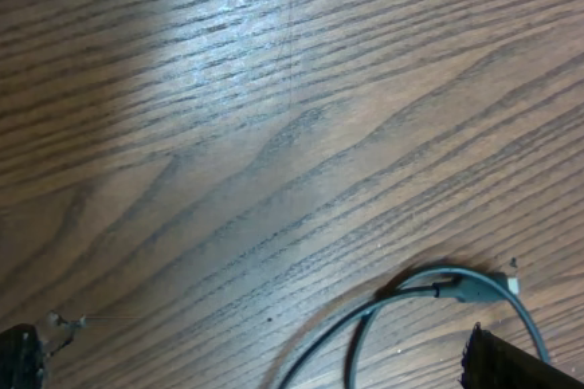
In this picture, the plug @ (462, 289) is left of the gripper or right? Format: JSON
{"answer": "right"}
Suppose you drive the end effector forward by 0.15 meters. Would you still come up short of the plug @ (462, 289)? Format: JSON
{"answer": false}
